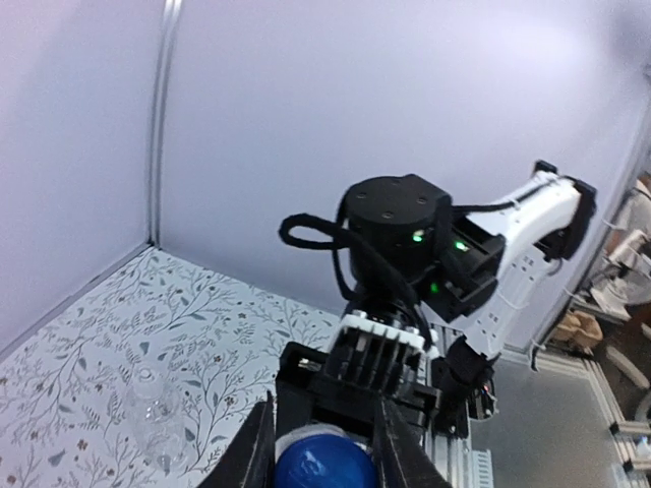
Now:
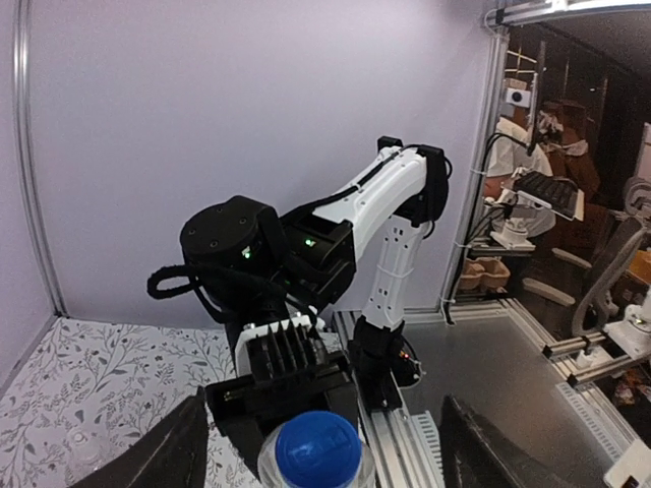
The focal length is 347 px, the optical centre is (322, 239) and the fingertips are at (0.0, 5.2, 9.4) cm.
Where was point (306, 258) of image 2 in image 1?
[462, 261]
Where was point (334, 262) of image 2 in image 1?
[482, 274]
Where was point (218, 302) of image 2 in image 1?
[356, 273]
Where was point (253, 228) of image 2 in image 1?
[433, 212]
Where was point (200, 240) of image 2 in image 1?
[371, 207]
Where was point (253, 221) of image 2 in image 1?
[433, 205]
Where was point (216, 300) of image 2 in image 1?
[355, 270]
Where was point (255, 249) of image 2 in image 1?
[426, 235]
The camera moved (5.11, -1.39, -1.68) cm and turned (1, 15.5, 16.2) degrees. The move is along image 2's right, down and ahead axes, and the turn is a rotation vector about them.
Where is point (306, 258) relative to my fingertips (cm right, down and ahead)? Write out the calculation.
Match in image 1: (462, 261)
Lens distortion: too large to triangulate
Estimated depth ≈ 30.0 cm
Right of the camera = (x - centre x) × depth / focal length = (306 - 322) × 30.0 / 347 = -1.4 cm
Down from the camera = (y - centre y) × depth / focal length = (258 - 239) × 30.0 / 347 = 1.6 cm
From the fingertips = (right, down, depth) - fingertips = (-1.4, 1.6, 30.0) - (0.0, 5.2, 9.4) = (-1.4, -3.6, 20.6) cm
If I closed now, would that point be between the fingertips? no
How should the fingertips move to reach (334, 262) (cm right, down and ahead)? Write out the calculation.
Match in image 1: (482, 274)
Lens distortion: too large to triangulate
Estimated depth ≈ 30.4 cm
Right of the camera = (x - centre x) × depth / focal length = (334 - 322) × 30.4 / 347 = 1.1 cm
Down from the camera = (y - centre y) × depth / focal length = (262 - 239) × 30.4 / 347 = 2.0 cm
From the fingertips = (right, down, depth) - fingertips = (1.1, 2.0, 30.4) - (0.0, 5.2, 9.4) = (1.1, -3.2, 21.0) cm
If I closed now, would that point be between the fingertips? no
